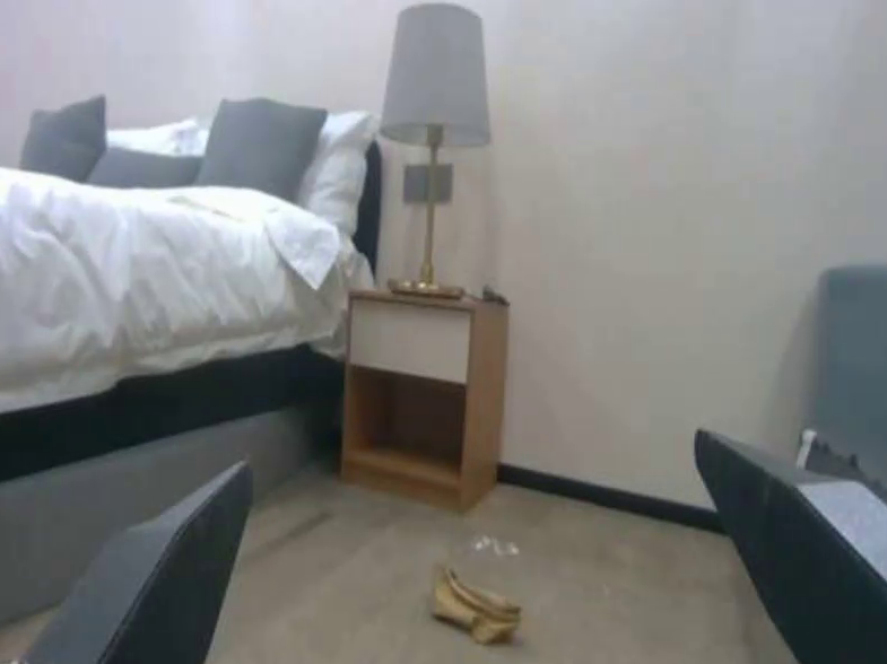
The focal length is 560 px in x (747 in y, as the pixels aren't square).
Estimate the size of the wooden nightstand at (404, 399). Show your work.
Physical size ≈ 47.7 cm
Opposite edges: (345, 396), (501, 406)
Apparent size = √((501 − 345)² + (406 − 396)²) = 156 px
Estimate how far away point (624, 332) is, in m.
1.633
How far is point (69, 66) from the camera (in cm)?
249.9
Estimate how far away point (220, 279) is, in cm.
118.4
